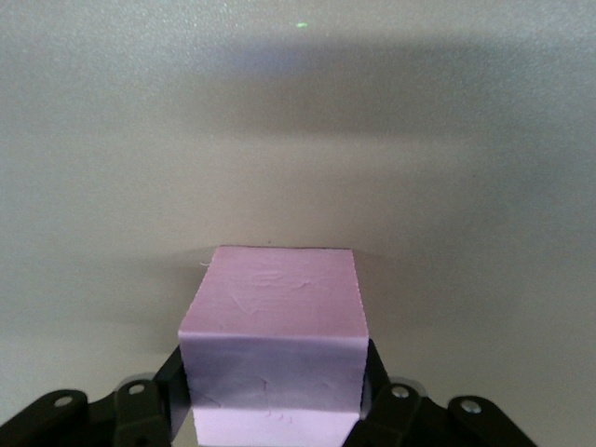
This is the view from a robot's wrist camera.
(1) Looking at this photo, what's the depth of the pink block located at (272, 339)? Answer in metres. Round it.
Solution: 0.12 metres.
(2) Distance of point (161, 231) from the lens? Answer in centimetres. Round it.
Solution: 17 centimetres.
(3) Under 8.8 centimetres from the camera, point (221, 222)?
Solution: No.
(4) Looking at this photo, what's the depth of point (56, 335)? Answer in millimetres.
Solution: 197 millimetres.
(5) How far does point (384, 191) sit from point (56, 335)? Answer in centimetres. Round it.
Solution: 19 centimetres.
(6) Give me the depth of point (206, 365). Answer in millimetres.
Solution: 125 millimetres.
